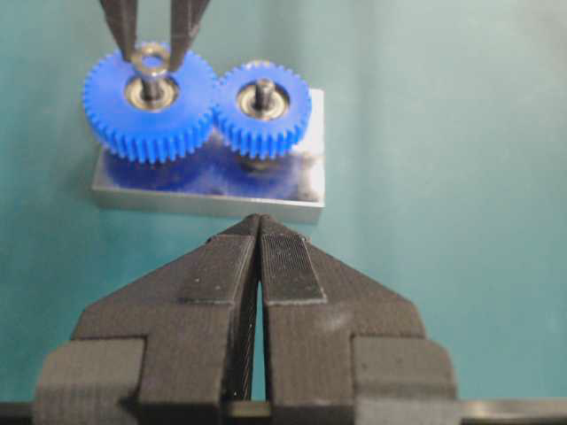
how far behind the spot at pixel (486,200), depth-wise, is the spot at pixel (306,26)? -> 8.2 cm
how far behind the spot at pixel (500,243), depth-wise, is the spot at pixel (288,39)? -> 8.9 cm
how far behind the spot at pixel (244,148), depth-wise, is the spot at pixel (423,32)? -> 14.6 cm
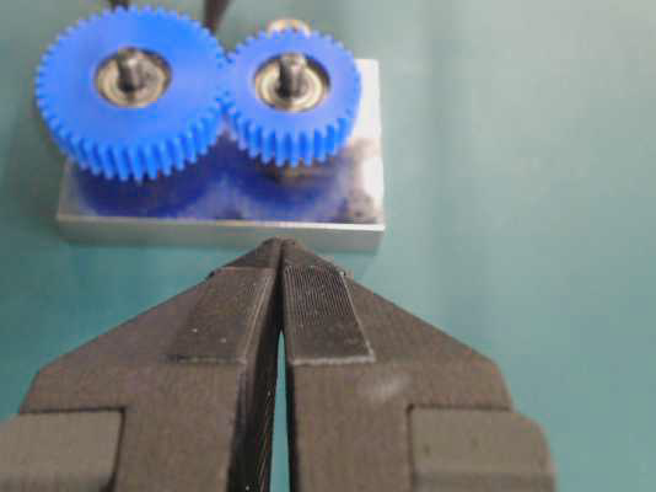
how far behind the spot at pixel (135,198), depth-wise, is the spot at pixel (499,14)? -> 9.4 cm
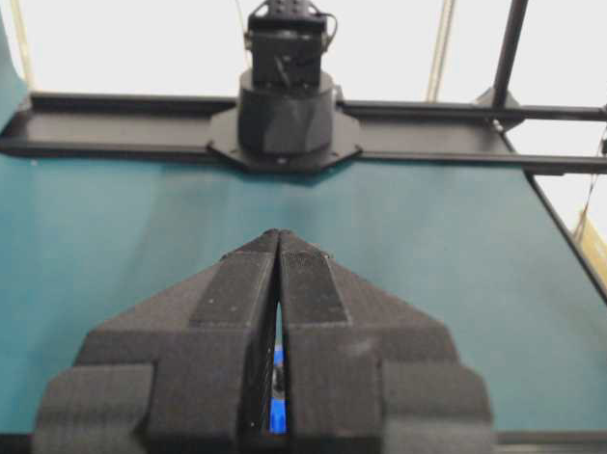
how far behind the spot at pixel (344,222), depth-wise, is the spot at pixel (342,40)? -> 86.3 cm
